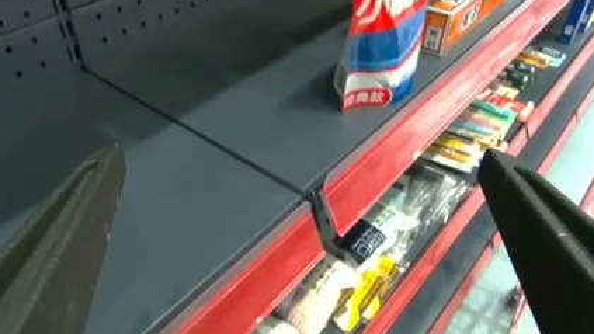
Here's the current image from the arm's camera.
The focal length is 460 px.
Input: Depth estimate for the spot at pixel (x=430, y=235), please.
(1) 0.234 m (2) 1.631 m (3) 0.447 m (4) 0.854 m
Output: 4
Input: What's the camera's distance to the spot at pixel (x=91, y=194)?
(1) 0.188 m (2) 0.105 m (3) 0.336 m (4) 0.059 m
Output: 2
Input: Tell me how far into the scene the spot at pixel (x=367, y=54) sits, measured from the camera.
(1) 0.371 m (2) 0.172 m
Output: 1
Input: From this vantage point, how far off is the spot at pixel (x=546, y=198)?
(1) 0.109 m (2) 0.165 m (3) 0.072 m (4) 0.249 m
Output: 1
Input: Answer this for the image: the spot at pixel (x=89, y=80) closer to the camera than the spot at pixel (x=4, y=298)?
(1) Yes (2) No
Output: 2
